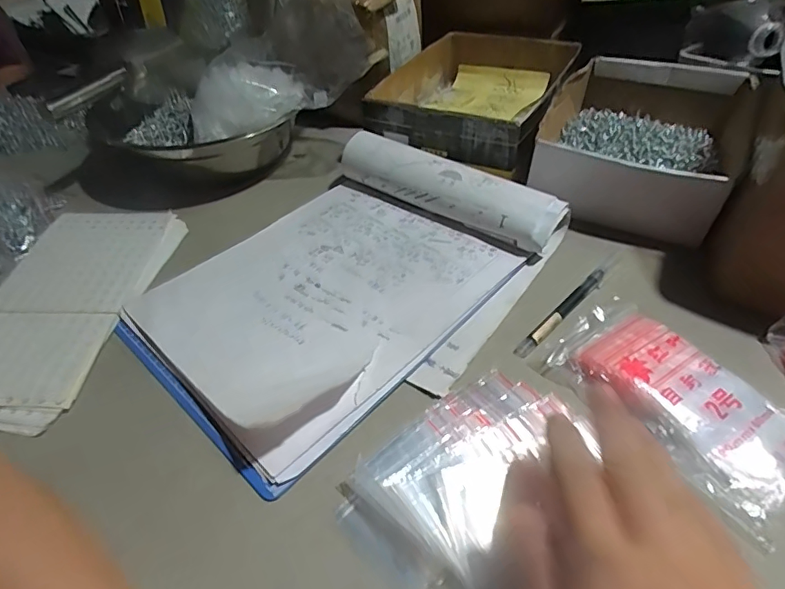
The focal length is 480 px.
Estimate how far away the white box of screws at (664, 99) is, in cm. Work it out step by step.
Edges: (538, 127), (744, 170)
Actual span ≈ 21.5 cm
Span in pixels = sqrt((744 - 538)^2 + (170 - 127)^2) = 210 px
Distance from the camera = focal length * actual span / span in pixels = 480 * 21.5 / 210 = 49.1 cm
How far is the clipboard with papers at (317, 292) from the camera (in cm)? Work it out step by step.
Edges: (218, 449), (558, 199)
Actual span ≈ 35.2 cm
Span in pixels = sqrt((558 - 218)^2 + (449 - 199)^2) = 422 px
Distance from the camera = focal length * actual span / span in pixels = 480 * 35.2 / 422 = 40.0 cm
